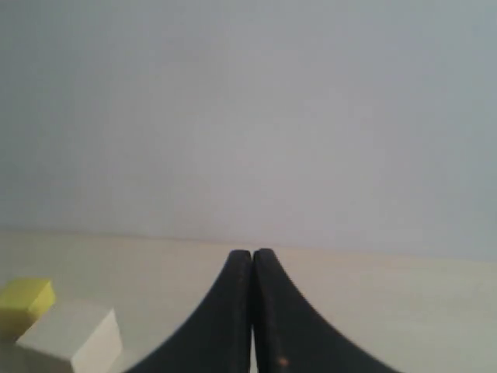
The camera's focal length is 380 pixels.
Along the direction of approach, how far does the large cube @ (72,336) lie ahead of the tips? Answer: approximately 252 millimeters
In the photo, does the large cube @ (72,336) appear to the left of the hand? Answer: yes
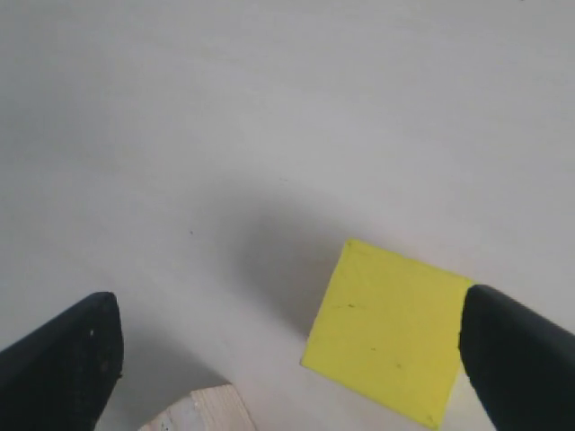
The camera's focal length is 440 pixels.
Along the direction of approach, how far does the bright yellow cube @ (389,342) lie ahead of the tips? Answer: approximately 49 millimeters
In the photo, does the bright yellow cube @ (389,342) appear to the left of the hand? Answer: no
